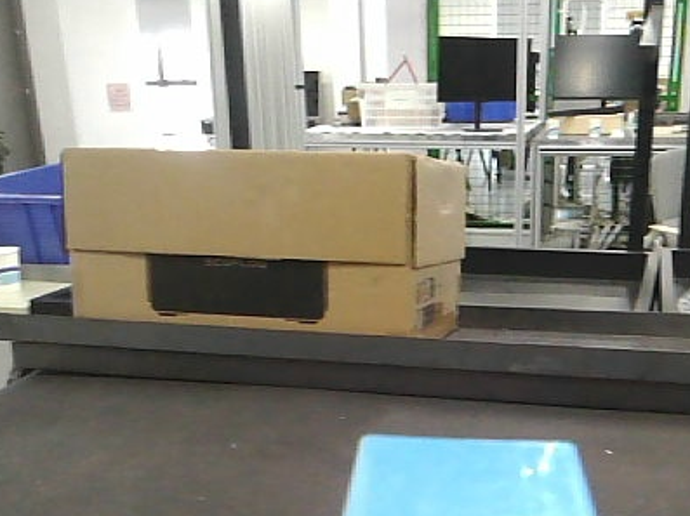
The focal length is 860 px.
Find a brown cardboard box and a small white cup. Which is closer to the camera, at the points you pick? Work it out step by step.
Brown cardboard box: at (261, 244), depth ~ 103.1 cm
Small white cup: at (2, 264), depth ~ 166.7 cm
Compare the depths: 103.1 < 166.7
Closer: brown cardboard box
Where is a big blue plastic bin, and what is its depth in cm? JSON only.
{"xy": [0, 207], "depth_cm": 173.2}
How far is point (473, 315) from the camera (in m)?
1.261
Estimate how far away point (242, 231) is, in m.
1.033
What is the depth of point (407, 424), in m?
0.957
